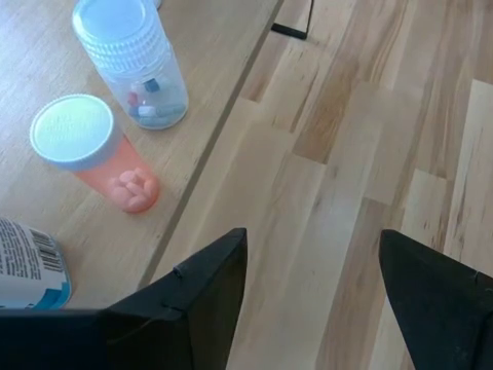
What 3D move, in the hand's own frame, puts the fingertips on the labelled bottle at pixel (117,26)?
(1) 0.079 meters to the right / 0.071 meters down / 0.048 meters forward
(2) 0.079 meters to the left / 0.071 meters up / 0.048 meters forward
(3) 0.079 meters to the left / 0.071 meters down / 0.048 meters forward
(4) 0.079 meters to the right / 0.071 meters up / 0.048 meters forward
(2) 0.079 meters to the left / 0.071 meters up / 0.048 meters forward
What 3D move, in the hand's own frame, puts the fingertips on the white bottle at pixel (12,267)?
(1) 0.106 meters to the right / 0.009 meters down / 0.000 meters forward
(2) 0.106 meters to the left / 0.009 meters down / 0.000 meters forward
(2) 0.106 meters to the left / 0.009 meters down / 0.000 meters forward
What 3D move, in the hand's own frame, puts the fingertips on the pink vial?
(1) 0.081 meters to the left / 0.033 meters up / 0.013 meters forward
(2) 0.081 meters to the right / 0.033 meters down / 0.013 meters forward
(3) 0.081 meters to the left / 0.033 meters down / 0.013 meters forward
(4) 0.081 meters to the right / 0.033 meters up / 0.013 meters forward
(1) 0.081 meters to the left / 0.033 meters up / 0.013 meters forward
